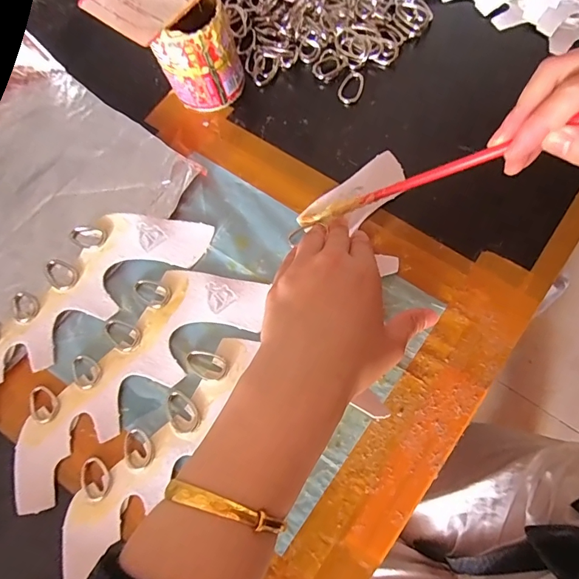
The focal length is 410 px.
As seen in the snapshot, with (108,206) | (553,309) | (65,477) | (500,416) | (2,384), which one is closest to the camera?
(65,477)

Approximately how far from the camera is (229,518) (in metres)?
0.16

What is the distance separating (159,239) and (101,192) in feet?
0.26

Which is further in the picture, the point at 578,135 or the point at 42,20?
the point at 42,20

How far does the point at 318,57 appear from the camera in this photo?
40.2 centimetres

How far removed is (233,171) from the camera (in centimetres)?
37.1

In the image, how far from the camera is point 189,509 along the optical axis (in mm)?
165

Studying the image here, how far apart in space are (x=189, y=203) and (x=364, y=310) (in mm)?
198

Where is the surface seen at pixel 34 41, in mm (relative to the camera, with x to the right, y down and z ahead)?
(-225, -221, 423)

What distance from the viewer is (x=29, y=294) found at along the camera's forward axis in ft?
1.17

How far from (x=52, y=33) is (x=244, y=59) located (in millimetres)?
196

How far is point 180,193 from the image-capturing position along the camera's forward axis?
369 millimetres

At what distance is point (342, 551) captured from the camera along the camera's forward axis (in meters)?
0.25

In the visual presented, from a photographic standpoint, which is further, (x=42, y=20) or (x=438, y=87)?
(x=42, y=20)

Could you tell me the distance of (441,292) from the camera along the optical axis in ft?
0.98

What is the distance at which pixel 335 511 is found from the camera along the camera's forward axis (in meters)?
0.26

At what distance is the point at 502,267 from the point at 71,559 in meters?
0.35

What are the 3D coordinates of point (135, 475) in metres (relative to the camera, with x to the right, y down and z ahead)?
(-0.101, 0.126, 0.285)

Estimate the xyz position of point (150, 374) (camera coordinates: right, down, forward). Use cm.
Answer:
(-9.8, 6.3, 31.0)

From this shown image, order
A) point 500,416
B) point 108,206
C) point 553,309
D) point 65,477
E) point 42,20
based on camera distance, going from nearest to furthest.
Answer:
point 65,477 → point 108,206 → point 42,20 → point 500,416 → point 553,309

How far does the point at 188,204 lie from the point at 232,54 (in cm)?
13.5

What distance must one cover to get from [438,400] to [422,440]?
3.0cm

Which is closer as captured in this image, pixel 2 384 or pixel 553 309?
pixel 2 384
